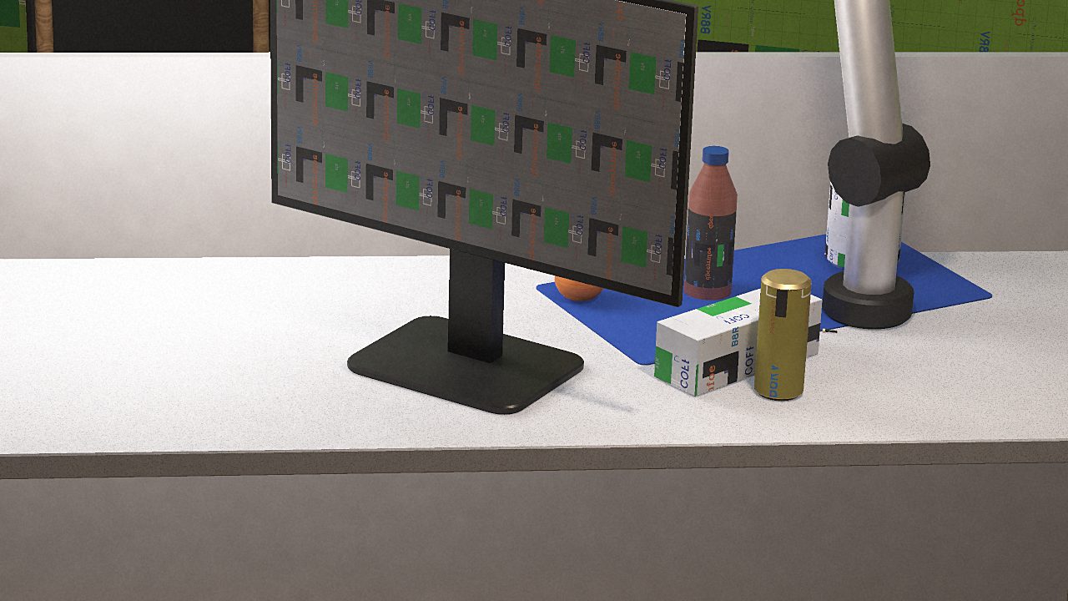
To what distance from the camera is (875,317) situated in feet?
10.208

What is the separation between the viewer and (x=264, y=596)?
12.532 feet

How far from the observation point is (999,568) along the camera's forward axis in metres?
3.917

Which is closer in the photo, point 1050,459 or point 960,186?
point 1050,459

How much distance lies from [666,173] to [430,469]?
38.6cm

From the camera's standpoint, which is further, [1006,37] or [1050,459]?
[1006,37]

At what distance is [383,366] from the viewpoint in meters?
2.964

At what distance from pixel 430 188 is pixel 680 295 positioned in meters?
0.309

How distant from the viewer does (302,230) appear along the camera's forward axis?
3616mm

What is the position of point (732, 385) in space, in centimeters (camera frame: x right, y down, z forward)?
(21.4, 9.1, 297.1)

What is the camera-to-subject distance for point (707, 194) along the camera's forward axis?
10.304 feet

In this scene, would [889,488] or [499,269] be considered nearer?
[499,269]

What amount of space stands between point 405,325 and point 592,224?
0.327 meters

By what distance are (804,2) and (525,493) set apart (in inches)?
75.95

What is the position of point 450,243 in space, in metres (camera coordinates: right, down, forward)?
(-0.090, -0.061, 2.945)

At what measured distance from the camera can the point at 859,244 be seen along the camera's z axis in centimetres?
310.7

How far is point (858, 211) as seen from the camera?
3096 millimetres
